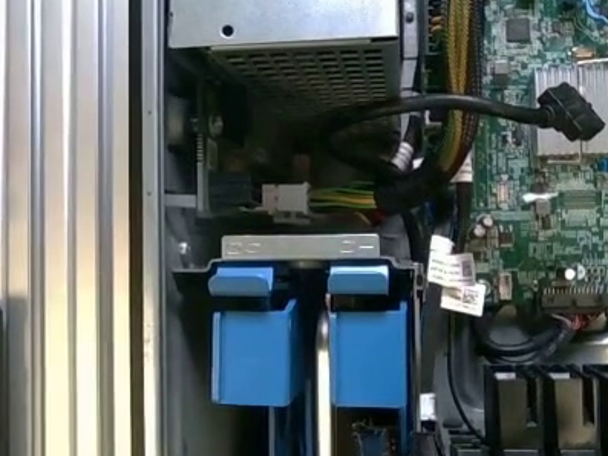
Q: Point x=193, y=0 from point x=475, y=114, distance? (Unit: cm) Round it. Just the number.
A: 10
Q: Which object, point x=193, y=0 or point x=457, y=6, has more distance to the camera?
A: point x=457, y=6
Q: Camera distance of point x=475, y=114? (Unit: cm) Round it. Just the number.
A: 21
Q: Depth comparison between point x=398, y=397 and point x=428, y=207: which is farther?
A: point x=428, y=207
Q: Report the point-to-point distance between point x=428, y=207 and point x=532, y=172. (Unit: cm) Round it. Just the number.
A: 6
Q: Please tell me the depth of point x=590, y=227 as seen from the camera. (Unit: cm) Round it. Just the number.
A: 29
